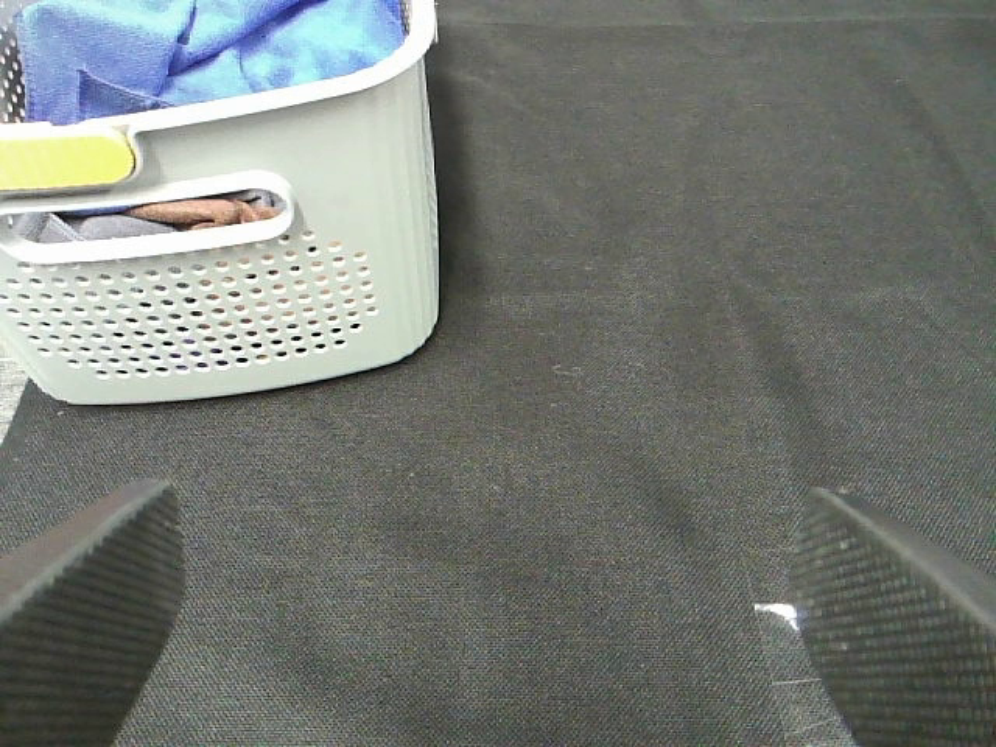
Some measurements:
### Which direction of camera yaw, right or left, would take the yellow-green handle at (61, 157) farther from the middle of the image?
Right

### To push the yellow-green handle at (61, 157) away from the gripper, which side of it should your hand go on, left or right, as seen from the camera?
Right

### If the camera pans left, will the pale grey perforated basket at (234, 296) drift toward the middle of the frame?
Yes

